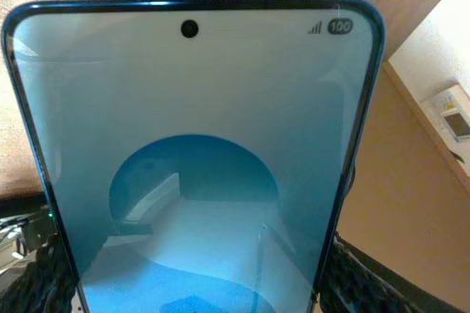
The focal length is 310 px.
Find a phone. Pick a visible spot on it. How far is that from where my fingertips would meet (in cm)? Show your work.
Where the fingertips would meet: at (195, 252), depth ≈ 9.5 cm
Phone: at (194, 97), depth ≈ 6.8 cm
Forward = object depth - fingertip depth = 6.8 - 9.5 = -2.7 cm
Right of the fingertips ≈ 0.0 cm
Down from the fingertips ≈ -4.4 cm
Distance = √(forward² + right² + down²) = √((-2.7)² + 0.0² + (-4.4)²) = 5.2 cm
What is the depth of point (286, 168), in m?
0.075
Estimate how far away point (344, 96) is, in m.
0.066
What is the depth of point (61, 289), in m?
0.086
